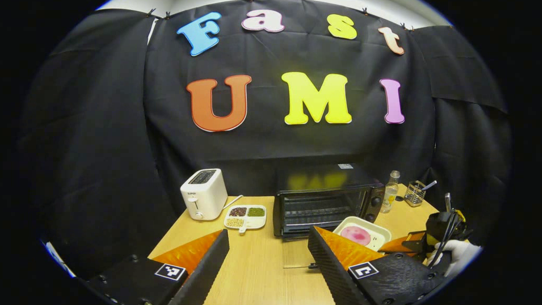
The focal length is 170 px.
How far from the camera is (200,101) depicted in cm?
72.4

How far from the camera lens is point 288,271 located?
33.2 cm

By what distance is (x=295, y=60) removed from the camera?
2.390 ft

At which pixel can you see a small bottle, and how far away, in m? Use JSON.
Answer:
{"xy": [389, 191], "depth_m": 0.493}

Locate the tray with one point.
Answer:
(362,233)

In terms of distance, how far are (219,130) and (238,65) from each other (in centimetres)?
38.1

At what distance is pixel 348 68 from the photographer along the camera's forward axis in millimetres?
730

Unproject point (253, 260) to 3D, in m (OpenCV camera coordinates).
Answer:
(-0.049, 0.340, 0.378)

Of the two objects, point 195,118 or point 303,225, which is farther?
point 195,118

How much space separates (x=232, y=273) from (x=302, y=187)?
0.335 meters

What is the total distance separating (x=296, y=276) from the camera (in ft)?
1.020

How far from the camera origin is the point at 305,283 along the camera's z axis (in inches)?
11.17

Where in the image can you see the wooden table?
[255, 288]

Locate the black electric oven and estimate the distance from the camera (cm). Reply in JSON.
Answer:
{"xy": [324, 204], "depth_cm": 57.3}

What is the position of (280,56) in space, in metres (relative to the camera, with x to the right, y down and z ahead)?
(0.049, -0.551, 0.720)

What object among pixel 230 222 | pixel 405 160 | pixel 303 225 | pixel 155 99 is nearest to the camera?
pixel 303 225

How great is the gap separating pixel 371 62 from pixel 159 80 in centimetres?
112.8

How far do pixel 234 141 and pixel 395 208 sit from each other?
0.806 meters

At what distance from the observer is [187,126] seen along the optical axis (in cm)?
73.3

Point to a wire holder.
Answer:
(414, 193)

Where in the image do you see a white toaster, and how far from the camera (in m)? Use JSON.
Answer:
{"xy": [203, 194], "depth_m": 0.531}

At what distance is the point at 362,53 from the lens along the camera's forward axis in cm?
69.3

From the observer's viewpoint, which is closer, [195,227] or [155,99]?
[195,227]
